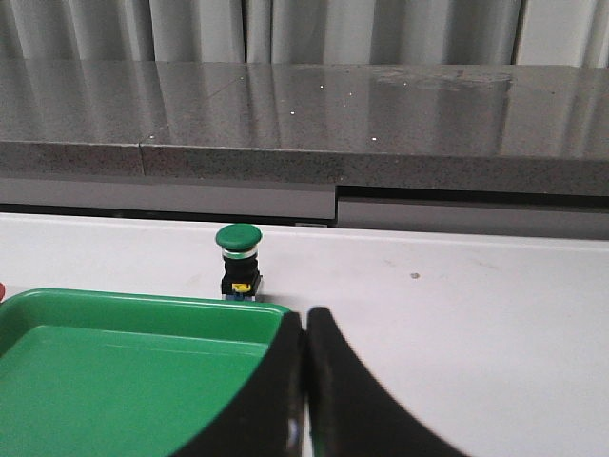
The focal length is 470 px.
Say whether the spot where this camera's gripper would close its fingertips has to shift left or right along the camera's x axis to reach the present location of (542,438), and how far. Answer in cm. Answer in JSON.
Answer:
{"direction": "right", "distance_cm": 15.1}

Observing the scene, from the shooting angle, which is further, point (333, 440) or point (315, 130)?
point (315, 130)

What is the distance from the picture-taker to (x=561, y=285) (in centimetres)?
45.2

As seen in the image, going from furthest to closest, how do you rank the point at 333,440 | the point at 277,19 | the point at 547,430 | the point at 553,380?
the point at 277,19, the point at 553,380, the point at 547,430, the point at 333,440

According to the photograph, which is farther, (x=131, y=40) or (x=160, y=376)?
(x=131, y=40)

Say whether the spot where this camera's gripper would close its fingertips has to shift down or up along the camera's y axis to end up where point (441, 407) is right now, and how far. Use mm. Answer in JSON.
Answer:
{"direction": "down", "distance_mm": 99}

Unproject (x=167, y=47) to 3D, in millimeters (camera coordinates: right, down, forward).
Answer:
(-285, -363, 1006)

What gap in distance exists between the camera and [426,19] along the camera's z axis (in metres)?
0.947

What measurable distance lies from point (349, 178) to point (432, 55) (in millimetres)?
583

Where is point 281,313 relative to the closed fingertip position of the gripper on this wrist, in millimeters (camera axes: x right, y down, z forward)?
(-19, 45, 258)

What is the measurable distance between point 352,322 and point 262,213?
213 mm

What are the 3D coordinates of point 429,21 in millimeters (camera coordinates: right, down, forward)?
(257, -393, 947)

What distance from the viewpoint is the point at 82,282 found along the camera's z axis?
0.465 metres

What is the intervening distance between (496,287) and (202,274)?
287 mm

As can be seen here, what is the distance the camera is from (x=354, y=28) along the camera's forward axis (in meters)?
0.928

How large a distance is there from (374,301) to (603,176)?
274mm

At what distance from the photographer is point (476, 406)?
32.5 centimetres

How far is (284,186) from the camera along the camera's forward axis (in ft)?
1.800

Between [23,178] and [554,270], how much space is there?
24.08 inches

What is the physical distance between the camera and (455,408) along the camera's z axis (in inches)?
12.72

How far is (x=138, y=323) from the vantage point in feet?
1.283

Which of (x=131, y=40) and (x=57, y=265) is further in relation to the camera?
(x=131, y=40)

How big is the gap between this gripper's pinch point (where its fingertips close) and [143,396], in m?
0.261

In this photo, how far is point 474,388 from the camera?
0.339 metres

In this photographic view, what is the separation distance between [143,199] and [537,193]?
461 mm

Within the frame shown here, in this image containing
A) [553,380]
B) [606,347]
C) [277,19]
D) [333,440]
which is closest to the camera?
[333,440]

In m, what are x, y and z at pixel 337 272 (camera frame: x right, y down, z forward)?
(0.036, 0.056, 0.473)
